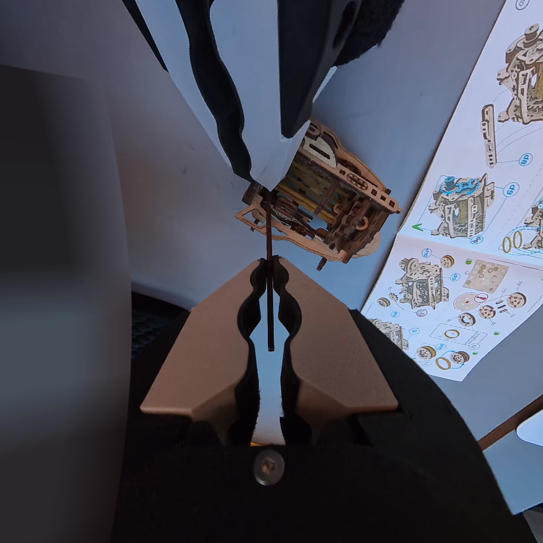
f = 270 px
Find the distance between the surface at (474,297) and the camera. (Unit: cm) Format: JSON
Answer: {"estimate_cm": 24.0}
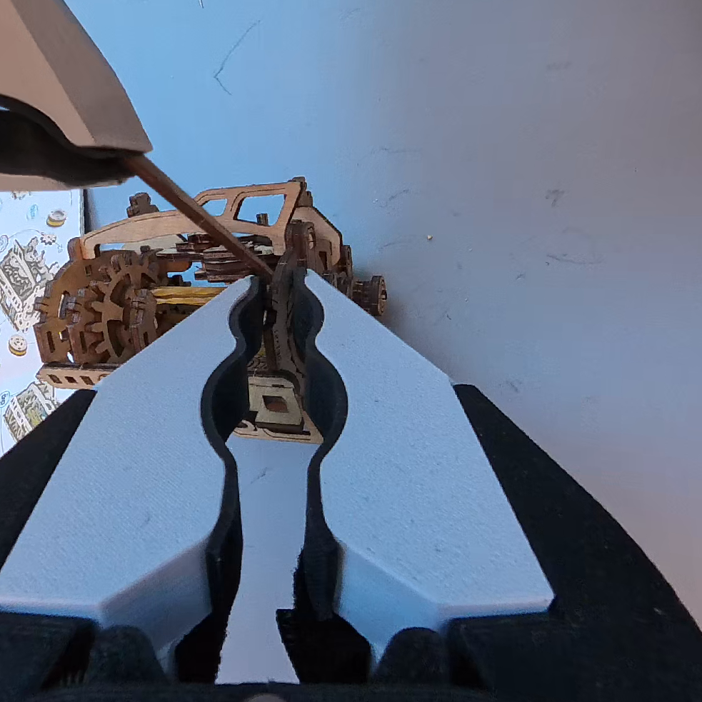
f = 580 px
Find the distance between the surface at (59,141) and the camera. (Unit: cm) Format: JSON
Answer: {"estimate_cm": 10.4}
